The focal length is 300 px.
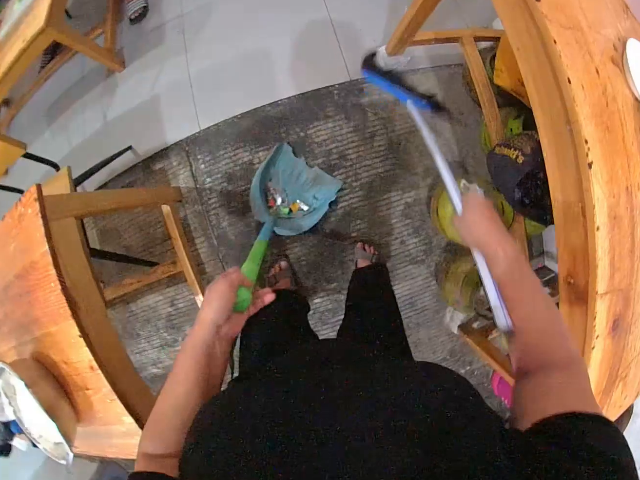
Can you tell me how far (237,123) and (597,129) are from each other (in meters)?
1.087

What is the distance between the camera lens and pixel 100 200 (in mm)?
1105

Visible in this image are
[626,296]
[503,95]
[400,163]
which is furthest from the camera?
[400,163]

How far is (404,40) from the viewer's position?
0.761 m

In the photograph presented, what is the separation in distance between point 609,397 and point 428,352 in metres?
0.880

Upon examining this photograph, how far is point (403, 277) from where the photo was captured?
1172 millimetres

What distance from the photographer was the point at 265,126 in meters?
1.054

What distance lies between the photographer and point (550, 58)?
10.50 inches

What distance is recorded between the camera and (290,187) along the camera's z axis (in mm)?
1084

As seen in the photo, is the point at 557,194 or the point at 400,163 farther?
the point at 400,163

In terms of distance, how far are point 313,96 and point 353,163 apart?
30.2 centimetres

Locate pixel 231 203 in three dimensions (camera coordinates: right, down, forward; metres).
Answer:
(-0.340, -0.138, 1.102)

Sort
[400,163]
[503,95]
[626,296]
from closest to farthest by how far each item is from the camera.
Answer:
1. [626,296]
2. [503,95]
3. [400,163]

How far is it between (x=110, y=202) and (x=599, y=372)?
1.722m

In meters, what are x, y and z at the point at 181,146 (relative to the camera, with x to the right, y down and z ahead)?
(-0.565, -0.370, 1.068)

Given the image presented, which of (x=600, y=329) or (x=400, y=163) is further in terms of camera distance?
(x=400, y=163)

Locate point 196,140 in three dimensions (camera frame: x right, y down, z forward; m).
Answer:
(-0.495, -0.384, 1.062)

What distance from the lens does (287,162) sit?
107.3cm

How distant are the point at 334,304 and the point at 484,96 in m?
0.968

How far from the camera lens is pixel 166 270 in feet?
3.384

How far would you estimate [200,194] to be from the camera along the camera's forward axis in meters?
1.105

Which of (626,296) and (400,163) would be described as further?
(400,163)

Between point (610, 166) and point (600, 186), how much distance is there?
43 mm
